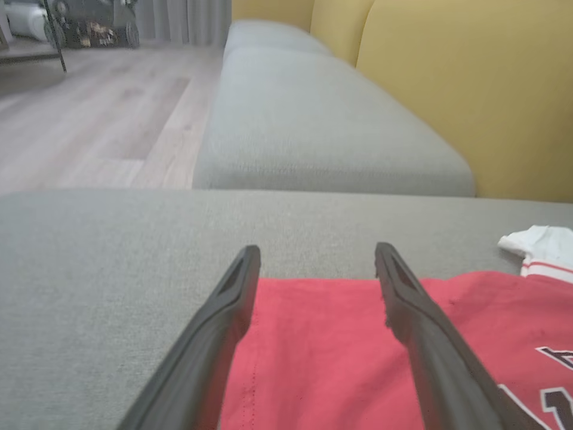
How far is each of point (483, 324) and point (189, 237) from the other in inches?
10.10

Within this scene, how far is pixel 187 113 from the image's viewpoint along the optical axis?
156.0cm

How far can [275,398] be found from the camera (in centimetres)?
15.4

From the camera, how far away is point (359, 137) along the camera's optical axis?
0.564 m

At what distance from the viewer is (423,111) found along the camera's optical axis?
0.819 metres

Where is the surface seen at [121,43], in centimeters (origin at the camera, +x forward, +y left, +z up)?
(264.5, 141.3, 147.0)

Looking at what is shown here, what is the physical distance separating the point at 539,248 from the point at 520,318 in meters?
0.123

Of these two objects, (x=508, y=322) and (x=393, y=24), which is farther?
(x=393, y=24)

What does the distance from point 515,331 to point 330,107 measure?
0.578 m

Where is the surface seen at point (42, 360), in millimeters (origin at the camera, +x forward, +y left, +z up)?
(180, 147, -88)

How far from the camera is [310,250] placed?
268 millimetres

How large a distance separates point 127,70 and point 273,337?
2.430 m

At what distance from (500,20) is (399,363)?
75.2 cm

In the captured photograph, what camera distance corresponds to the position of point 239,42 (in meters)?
1.490

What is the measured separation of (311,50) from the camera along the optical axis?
148.0 centimetres

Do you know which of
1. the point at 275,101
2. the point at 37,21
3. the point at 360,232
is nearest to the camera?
the point at 360,232

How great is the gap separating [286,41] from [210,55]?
1477 millimetres

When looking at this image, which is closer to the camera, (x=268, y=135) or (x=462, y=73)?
(x=268, y=135)

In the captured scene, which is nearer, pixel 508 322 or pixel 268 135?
pixel 508 322

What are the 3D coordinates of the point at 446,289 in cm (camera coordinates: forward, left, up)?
(21.7, -12.6, -5.9)

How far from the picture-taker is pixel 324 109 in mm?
646

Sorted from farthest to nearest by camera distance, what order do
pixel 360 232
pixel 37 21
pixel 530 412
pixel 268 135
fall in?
1. pixel 37 21
2. pixel 268 135
3. pixel 360 232
4. pixel 530 412

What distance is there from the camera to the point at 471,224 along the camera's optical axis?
0.328 meters
